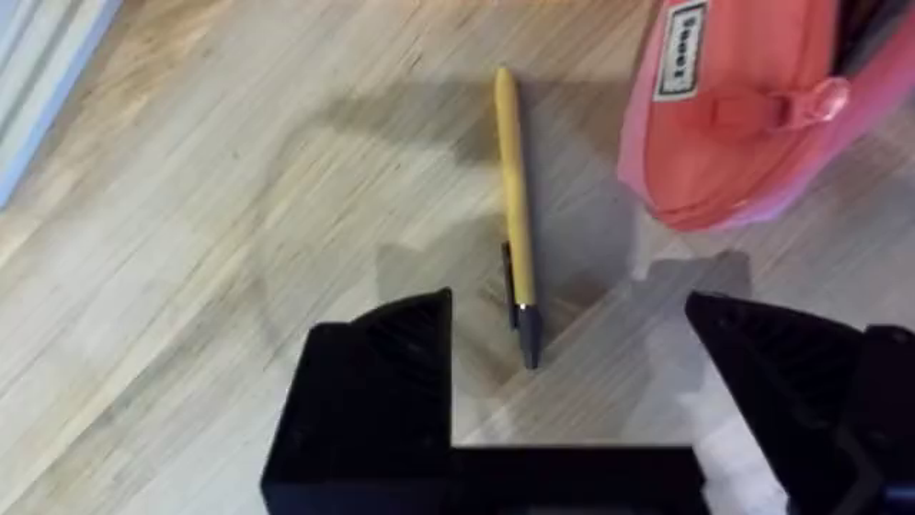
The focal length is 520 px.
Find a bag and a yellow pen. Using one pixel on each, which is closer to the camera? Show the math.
Bag: at (744, 116), depth: about 16.9 cm
Yellow pen: at (511, 215), depth: about 25.0 cm
Depths: 16.9 < 25.0
Closer to the camera: bag
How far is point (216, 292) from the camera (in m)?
0.275
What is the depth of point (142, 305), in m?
0.279
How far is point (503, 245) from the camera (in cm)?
25.5
